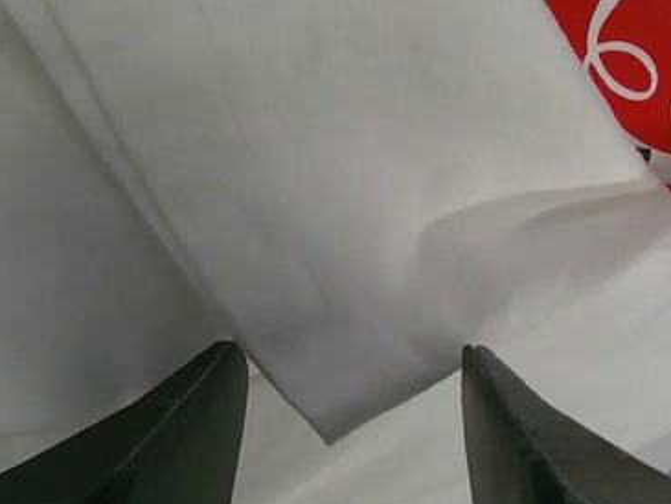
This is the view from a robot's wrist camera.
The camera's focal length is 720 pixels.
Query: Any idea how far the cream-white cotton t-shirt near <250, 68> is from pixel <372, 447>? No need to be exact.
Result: roughly 11 cm
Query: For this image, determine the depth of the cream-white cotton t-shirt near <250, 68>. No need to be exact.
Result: roughly 13 cm
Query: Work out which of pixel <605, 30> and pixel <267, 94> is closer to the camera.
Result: pixel <267, 94>
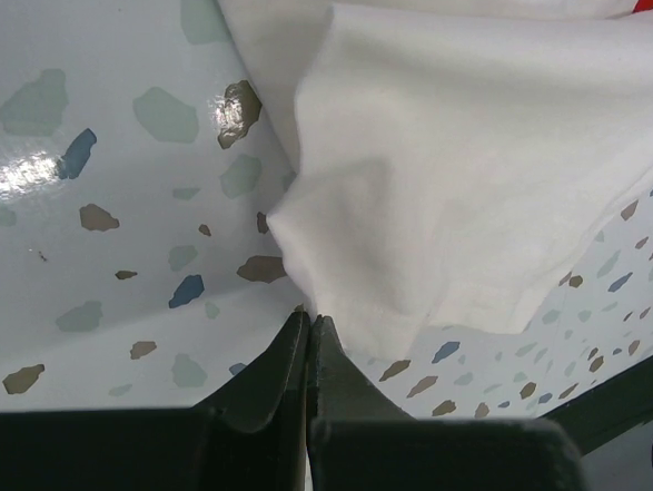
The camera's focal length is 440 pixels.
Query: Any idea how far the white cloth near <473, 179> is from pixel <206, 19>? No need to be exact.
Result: roughly 10 cm
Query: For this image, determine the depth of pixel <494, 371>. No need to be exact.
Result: roughly 27 cm
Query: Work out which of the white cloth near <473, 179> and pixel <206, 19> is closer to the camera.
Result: pixel <206, 19>
